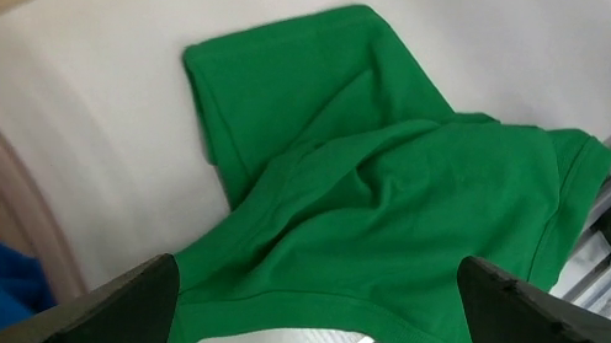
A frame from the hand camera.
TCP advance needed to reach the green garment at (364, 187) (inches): 5.3
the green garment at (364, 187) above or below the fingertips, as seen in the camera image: above
